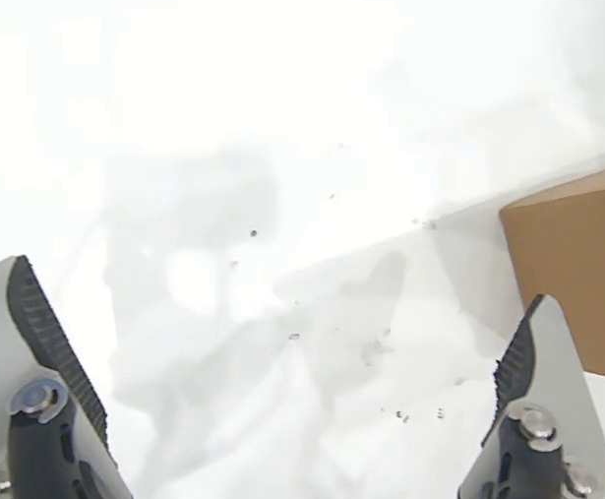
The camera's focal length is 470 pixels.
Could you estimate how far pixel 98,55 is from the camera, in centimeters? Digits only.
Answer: 18.4
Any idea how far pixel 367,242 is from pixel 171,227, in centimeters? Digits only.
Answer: 8.6
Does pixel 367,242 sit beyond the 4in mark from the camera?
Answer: Yes.
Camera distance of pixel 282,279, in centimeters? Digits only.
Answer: 20.3
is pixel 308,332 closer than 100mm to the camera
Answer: No.
